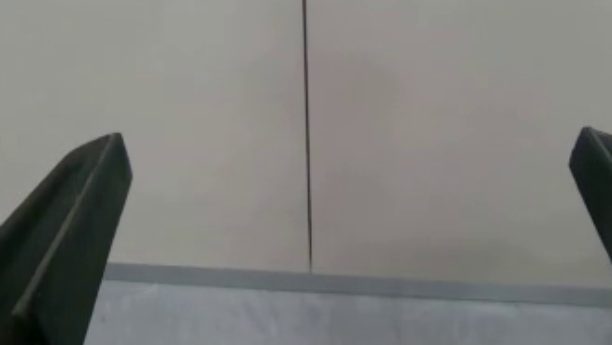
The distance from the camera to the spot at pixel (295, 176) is 66.2 centimetres.
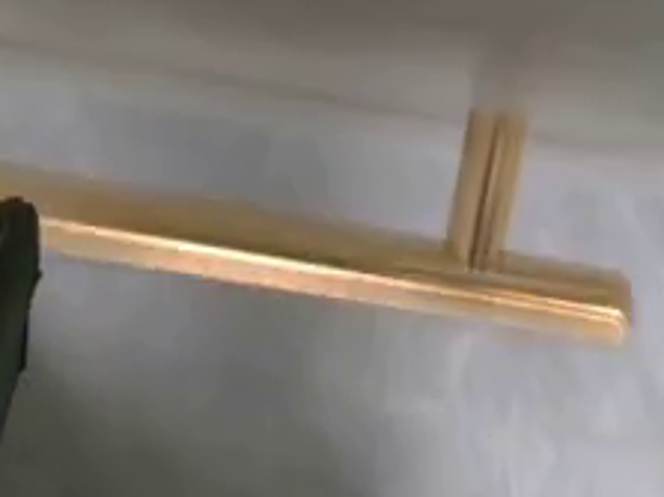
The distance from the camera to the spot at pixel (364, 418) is 62.8 centimetres.
